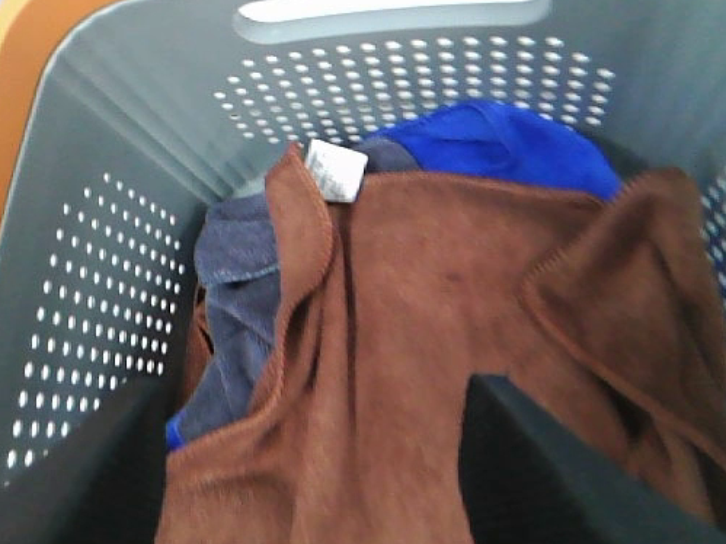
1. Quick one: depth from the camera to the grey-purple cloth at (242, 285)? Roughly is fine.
It's about 327 mm away.
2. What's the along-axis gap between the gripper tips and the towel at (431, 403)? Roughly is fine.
It's 130 mm.
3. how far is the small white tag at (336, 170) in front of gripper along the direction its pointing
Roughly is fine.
Roughly 215 mm.
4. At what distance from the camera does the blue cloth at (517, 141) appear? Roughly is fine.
Approximately 322 mm.
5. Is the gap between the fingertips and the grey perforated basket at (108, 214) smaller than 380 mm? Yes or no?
Yes.
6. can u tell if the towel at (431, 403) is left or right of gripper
Right, that's it.
